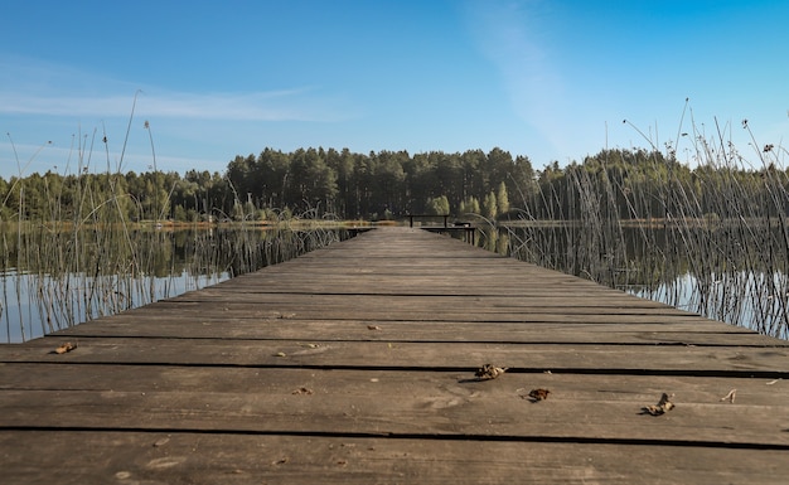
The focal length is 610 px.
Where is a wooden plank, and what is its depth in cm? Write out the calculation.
Pixel: (425, 333)
Edges: (62, 333), (788, 343)
Apparent span = sqrt((788 - 62)^2 + (343 - 333)^2) = 726 px
Physical span: about 145.0 cm
Distance = focal length * physical span / apparent span = 610 * 145.0 / 726 = 121.8 cm
